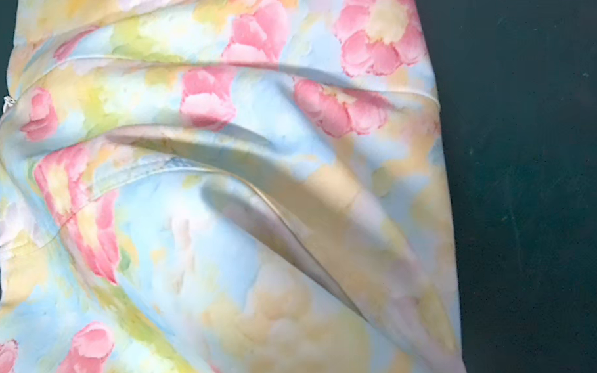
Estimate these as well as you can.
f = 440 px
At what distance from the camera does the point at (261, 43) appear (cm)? Roughly 22.4cm.
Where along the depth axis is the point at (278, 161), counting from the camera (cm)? Approximately 18.8cm.
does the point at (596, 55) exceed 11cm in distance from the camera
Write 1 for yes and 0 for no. 1
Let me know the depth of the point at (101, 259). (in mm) The depth is 162mm.
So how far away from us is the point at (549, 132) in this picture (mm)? About 211mm.
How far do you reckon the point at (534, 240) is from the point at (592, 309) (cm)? About 3.3cm, straight-line.
